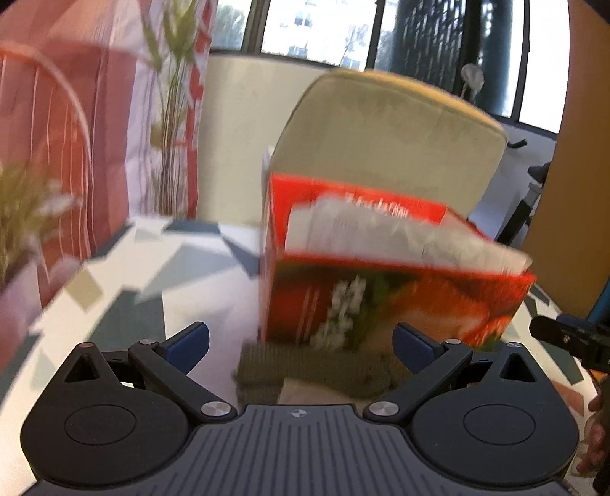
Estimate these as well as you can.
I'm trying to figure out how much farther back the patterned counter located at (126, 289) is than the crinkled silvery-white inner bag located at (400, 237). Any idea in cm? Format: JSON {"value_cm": 8.2}
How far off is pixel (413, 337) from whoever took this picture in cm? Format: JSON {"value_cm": 11.3}
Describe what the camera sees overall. A black gripper with two rounded pads is in front of a surface covered in a geometric pattern, where an open red box with a pale bag inside stands. A curtain printed with plants and arches hangs on the left, and windows run along the top. At the right edge, part of a hand is visible near a dark device.
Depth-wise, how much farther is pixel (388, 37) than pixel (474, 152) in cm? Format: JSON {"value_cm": 100.7}
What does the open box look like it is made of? It looks like it is made of printed cardboard.
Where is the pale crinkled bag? Inside the open red box
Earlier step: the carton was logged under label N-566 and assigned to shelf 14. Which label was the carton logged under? The carton was logged under label N-566.
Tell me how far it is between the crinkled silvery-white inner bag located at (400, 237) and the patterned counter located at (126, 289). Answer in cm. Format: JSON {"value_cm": 33.1}
